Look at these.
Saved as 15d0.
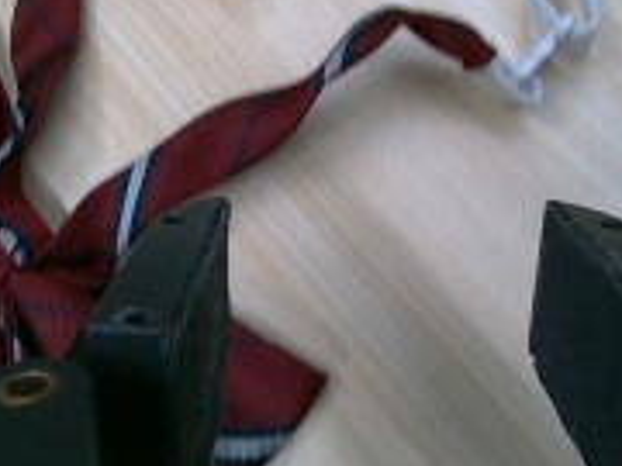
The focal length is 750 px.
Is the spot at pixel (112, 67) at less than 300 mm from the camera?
yes
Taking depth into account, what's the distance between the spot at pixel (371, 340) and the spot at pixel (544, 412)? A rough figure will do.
approximately 35 mm
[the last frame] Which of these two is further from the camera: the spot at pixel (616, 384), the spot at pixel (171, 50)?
the spot at pixel (171, 50)
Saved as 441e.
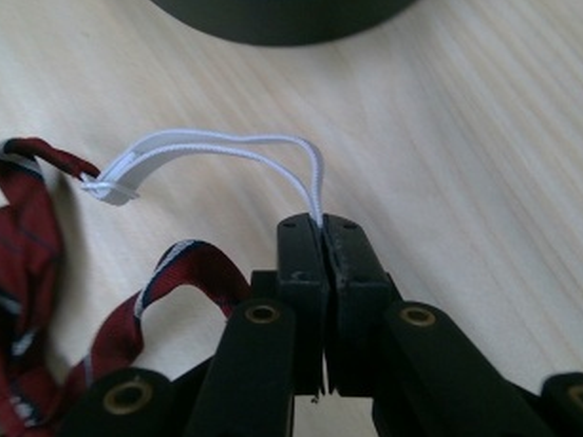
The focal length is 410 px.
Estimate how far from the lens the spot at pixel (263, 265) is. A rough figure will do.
approximately 144 mm
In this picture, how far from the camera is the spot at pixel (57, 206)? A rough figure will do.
approximately 145 mm
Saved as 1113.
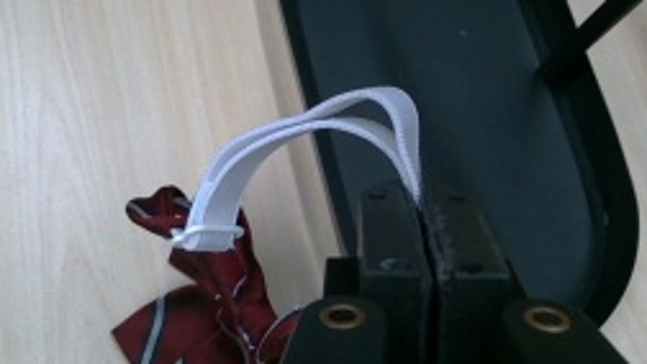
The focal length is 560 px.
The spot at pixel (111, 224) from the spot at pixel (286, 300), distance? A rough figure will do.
approximately 97 mm
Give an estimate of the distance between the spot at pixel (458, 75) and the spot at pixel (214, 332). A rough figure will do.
approximately 194 mm
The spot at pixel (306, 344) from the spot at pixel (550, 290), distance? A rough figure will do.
approximately 264 mm
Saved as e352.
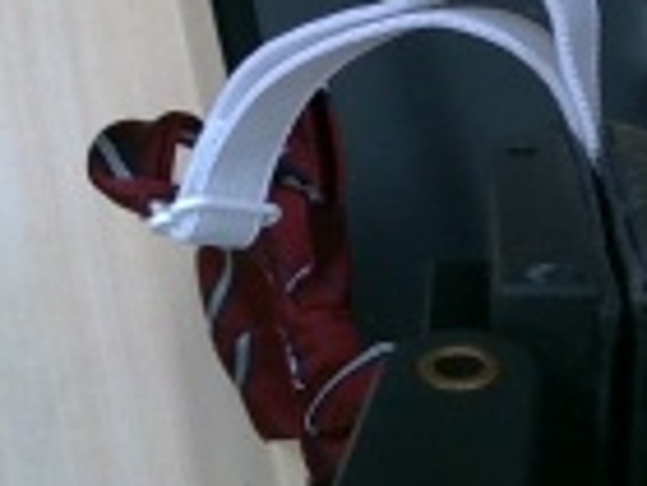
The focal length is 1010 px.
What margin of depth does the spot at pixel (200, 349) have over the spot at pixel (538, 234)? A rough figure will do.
approximately 248 mm
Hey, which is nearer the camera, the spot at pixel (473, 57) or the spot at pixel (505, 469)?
the spot at pixel (505, 469)
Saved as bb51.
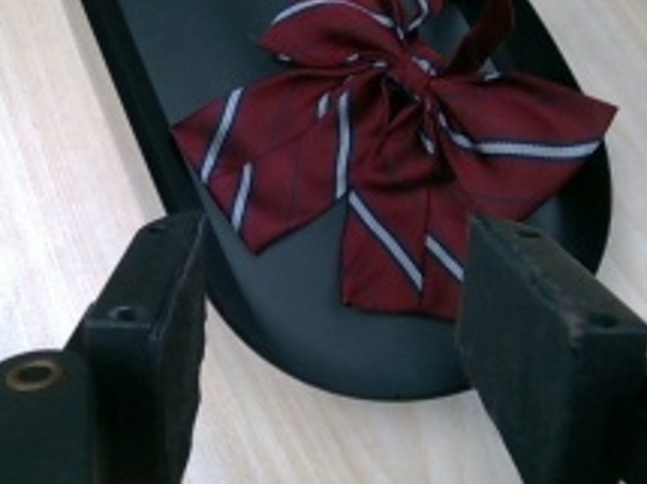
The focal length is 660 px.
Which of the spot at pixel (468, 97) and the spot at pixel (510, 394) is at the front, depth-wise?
the spot at pixel (510, 394)
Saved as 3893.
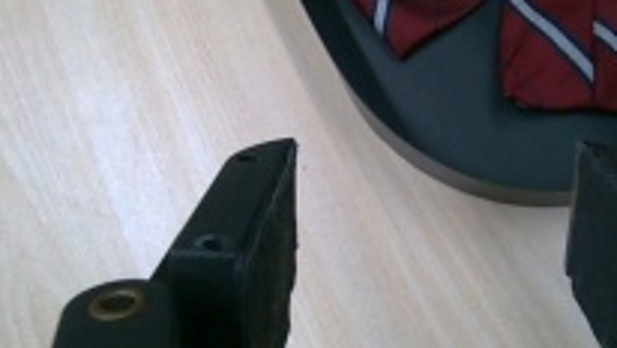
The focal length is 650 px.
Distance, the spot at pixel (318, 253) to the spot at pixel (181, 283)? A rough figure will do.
approximately 149 mm
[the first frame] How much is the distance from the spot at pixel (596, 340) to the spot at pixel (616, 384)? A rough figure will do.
approximately 6 mm
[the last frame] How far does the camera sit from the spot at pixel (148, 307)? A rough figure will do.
approximately 70 mm
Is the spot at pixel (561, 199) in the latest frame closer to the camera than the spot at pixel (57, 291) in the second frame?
no
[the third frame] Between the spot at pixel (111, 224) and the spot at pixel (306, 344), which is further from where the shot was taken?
the spot at pixel (111, 224)
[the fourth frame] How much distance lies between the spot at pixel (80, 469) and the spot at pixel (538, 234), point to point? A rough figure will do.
approximately 269 mm
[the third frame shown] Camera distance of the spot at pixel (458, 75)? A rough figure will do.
approximately 320 mm
